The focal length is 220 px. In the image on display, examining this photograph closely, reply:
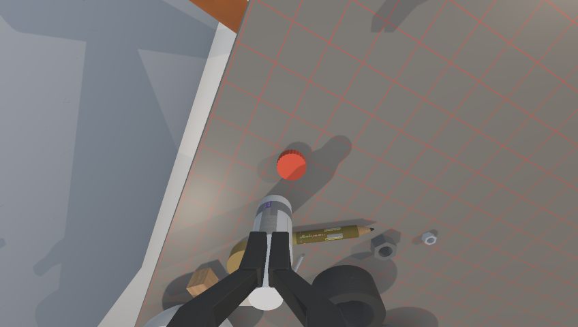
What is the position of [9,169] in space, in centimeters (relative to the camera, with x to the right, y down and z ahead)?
(-48.9, 1.0, 37.8)

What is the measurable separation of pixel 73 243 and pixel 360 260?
2.721ft

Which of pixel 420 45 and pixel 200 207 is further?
pixel 200 207

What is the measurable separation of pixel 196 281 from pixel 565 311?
66.7 centimetres

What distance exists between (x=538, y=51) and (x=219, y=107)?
350 millimetres

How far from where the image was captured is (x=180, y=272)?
0.357 m

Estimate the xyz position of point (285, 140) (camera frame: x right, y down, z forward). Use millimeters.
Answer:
(-5, -28, 267)

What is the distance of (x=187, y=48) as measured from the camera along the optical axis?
31.17 inches

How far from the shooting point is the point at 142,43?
0.555m

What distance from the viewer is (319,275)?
1.171ft

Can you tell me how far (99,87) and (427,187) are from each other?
0.678 meters

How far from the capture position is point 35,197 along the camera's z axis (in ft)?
1.482

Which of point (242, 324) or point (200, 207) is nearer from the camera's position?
point (200, 207)

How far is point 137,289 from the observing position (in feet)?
5.428

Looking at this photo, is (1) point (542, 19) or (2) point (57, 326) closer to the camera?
(1) point (542, 19)

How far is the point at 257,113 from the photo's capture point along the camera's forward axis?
0.254 m

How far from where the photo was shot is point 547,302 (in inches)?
15.37
